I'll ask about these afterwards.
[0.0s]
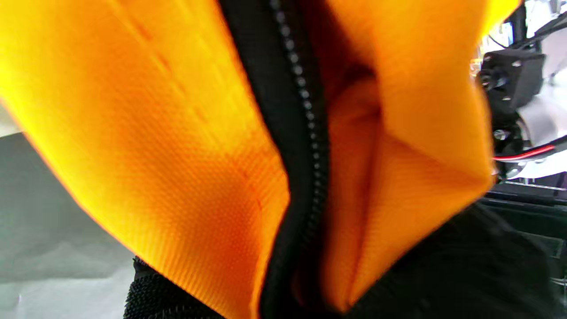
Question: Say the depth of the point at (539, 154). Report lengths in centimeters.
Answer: About 20.0 cm

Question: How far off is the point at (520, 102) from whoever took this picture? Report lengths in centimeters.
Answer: About 20.3 cm

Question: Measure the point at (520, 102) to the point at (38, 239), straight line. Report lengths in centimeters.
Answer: About 70.0 cm

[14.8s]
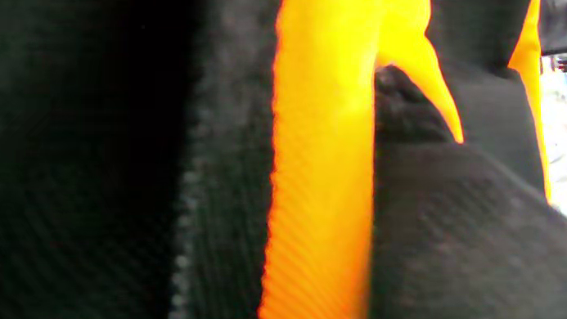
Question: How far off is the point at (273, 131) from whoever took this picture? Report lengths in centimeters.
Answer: About 7.5 cm

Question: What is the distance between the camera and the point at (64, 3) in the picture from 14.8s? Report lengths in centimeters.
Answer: About 6.6 cm

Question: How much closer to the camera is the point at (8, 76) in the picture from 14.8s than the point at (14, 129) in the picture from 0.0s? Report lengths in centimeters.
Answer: 37.6 cm

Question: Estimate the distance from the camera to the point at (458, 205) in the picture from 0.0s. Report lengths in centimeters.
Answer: About 6.0 cm

